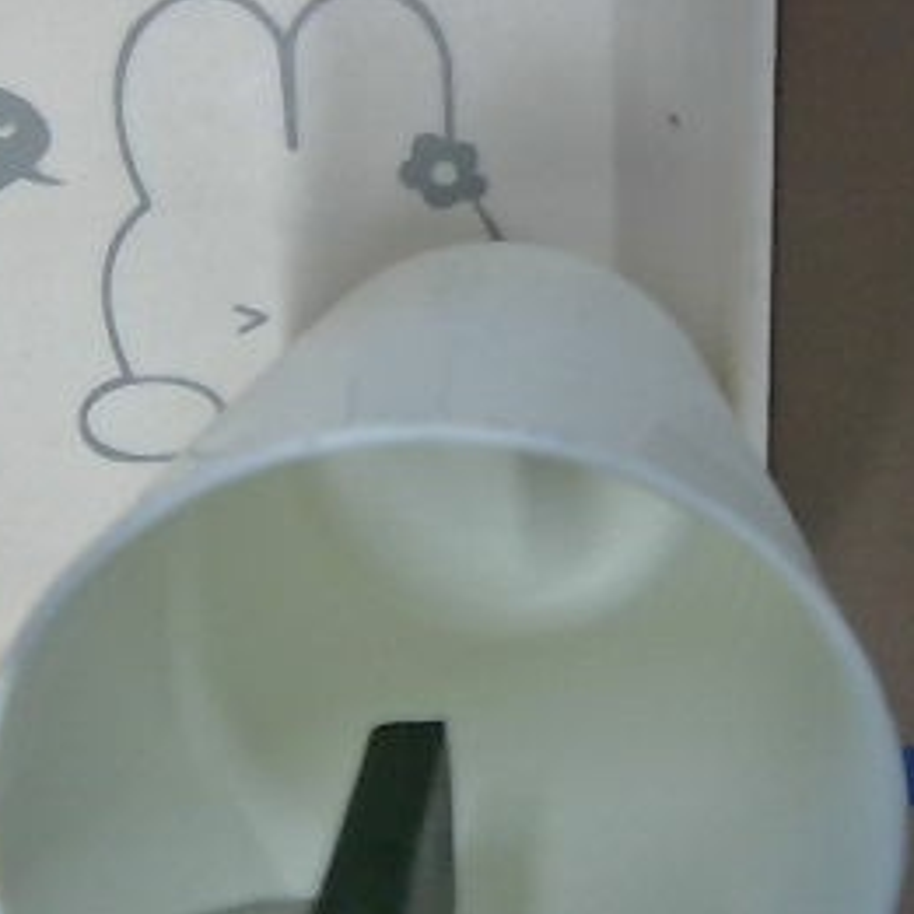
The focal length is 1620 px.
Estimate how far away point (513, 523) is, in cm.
21.8
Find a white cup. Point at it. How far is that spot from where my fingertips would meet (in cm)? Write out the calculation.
Where the fingertips would meet: pixel (754, 806), depth ≈ 16.0 cm
White cup: pixel (492, 513), depth ≈ 21.7 cm
Forward = object depth - fingertip depth = 21.7 - 16.0 = 5.7 cm
Right of the fingertips ≈ -3.1 cm
Down from the fingertips ≈ -1.9 cm
Straight-line distance = √(forward² + right² + down²) = √(5.7² + (-3.1)² + (-1.9)²) = 6.8 cm
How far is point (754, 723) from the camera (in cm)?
17.6
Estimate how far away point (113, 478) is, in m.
0.215
